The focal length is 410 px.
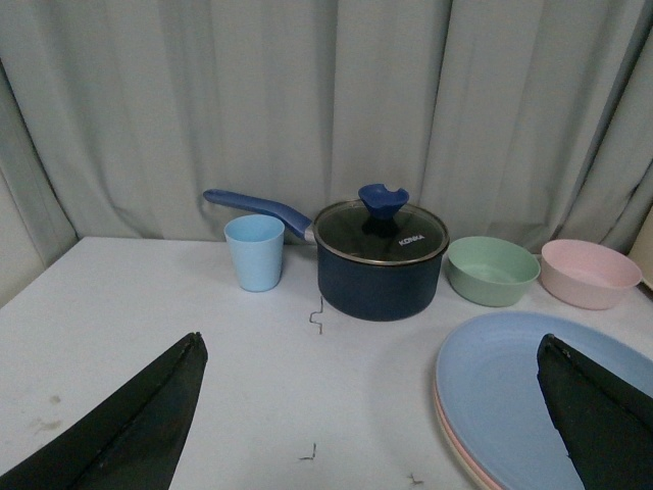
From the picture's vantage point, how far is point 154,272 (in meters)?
0.584

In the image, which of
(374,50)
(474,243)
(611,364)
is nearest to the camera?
(611,364)

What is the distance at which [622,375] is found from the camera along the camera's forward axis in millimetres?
406

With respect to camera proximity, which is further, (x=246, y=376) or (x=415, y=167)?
(x=415, y=167)

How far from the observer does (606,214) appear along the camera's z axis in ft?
1.923

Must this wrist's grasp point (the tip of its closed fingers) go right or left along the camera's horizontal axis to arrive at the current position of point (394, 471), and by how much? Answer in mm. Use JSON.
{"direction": "right", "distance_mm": 47}

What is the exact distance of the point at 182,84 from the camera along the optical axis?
19.80 inches

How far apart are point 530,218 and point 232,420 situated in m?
0.502

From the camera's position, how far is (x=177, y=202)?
0.602 metres

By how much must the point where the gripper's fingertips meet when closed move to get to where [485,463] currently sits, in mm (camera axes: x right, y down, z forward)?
(114, 143, 210)

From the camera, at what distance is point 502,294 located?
512mm

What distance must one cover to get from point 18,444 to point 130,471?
391 millimetres

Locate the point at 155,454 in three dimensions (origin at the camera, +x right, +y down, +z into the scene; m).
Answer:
(-0.033, 0.039, 0.078)

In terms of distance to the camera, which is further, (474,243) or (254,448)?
(474,243)

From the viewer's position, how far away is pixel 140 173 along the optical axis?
0.582 meters

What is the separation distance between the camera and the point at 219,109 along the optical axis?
515 millimetres

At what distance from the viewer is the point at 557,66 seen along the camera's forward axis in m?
0.486

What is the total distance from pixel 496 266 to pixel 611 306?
0.150 m

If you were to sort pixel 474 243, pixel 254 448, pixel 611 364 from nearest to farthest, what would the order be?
1. pixel 254 448
2. pixel 611 364
3. pixel 474 243

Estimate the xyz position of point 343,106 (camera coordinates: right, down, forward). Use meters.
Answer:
(0.021, -0.179, 0.505)

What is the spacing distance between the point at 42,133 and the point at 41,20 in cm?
14.3

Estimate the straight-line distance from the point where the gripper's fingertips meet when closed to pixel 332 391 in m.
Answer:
0.326

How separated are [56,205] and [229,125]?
1.002ft

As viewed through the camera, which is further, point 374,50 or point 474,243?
point 474,243

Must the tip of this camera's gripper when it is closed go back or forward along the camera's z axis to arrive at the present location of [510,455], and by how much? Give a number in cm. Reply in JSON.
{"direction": "forward", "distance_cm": 23.8}

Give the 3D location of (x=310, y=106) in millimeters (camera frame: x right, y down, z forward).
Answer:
(-20, -182, 513)

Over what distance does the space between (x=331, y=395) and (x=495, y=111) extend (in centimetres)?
39.0
